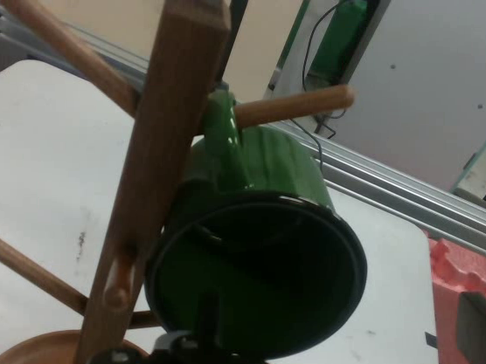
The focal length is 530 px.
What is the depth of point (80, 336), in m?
0.27
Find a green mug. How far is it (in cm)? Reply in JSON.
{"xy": [253, 235], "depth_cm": 28.0}
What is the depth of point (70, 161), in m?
0.59
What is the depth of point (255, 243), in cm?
28.1
